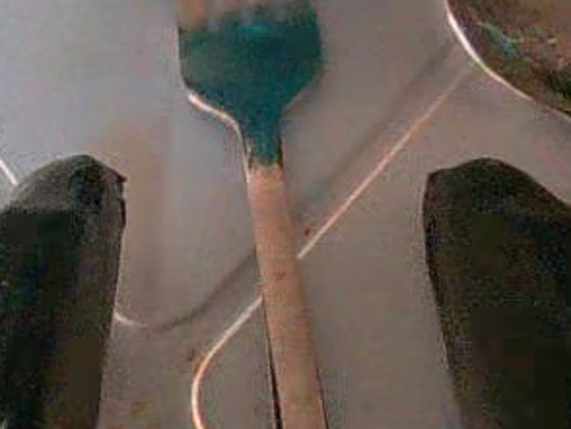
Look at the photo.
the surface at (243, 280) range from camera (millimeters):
105
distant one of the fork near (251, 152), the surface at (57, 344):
fork near (251, 152)
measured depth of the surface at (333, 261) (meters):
0.11
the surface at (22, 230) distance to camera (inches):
3
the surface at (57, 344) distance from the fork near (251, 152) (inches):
2
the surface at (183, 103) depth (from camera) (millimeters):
121
